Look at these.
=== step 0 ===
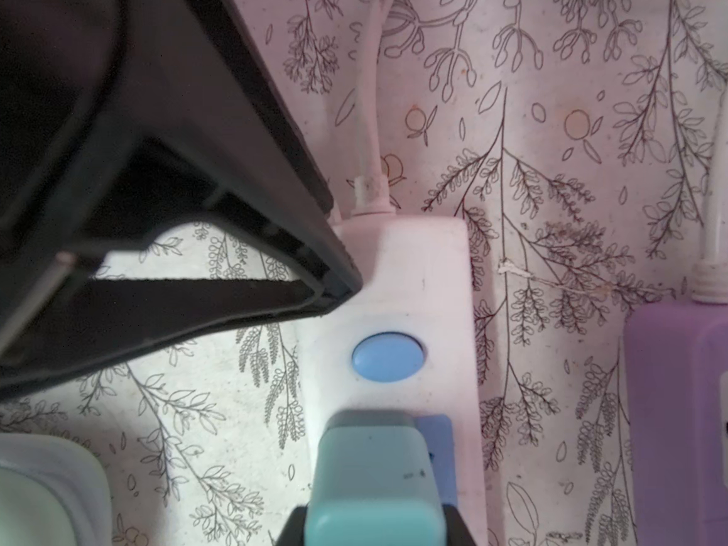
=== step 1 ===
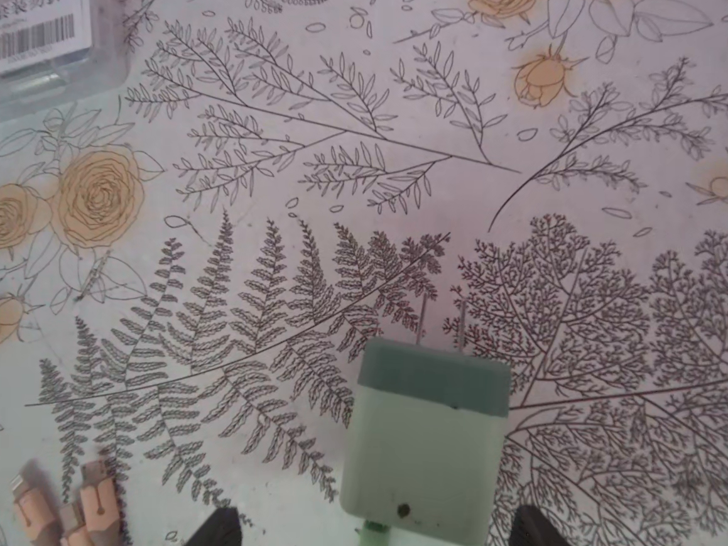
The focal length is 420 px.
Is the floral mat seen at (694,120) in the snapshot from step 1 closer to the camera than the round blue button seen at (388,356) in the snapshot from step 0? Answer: No
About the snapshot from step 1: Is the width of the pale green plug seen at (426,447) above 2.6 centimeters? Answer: Yes
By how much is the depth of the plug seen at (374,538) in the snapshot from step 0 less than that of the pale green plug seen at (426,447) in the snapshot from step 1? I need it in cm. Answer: 3.8 centimeters
